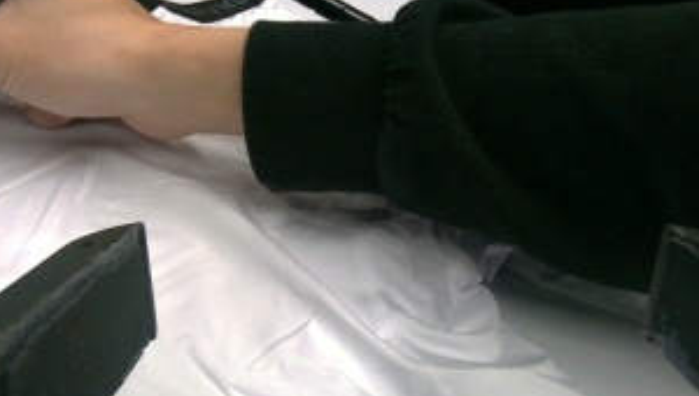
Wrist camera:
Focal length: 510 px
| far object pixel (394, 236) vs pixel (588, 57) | pixel (394, 236) |
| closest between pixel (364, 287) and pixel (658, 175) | pixel (658, 175) |
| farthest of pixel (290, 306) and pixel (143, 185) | pixel (143, 185) |
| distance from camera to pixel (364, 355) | 7.3 inches |
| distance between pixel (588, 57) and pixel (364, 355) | 5.3 inches |
